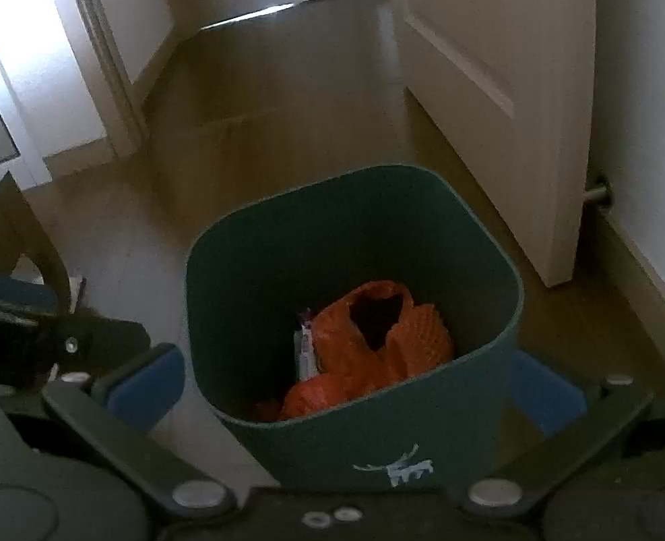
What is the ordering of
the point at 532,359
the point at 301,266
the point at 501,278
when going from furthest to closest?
the point at 301,266, the point at 501,278, the point at 532,359

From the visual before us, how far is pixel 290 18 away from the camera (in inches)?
66.60

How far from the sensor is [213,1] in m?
1.910

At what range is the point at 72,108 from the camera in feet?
3.544

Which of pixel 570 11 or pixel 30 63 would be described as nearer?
pixel 570 11

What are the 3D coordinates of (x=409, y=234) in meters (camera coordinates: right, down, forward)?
(0.069, -0.032, 0.438)

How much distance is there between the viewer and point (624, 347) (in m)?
0.536

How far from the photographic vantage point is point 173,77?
152.7 centimetres

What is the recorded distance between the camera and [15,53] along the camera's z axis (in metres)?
0.963

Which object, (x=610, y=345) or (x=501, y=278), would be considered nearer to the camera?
(x=501, y=278)

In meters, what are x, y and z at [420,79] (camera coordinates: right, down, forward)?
(0.179, -0.388, 0.953)

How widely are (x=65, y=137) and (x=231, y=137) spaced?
1.519 feet

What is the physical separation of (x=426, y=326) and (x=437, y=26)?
56.5 cm

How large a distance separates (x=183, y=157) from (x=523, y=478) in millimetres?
1141

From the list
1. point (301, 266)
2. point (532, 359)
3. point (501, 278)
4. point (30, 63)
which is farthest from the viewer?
point (30, 63)

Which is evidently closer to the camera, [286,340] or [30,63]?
[286,340]

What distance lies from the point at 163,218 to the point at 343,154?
377 mm

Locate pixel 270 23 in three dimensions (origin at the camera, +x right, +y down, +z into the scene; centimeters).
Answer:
(-24.0, -92.4, 170.5)

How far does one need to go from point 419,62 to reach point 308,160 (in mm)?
298

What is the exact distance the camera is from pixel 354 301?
0.472m

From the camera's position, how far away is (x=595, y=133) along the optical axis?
0.576m

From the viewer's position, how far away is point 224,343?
15.89 inches

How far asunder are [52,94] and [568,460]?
1.313 m
